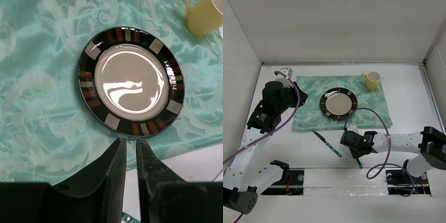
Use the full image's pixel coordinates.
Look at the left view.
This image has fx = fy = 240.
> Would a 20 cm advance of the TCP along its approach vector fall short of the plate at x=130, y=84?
yes
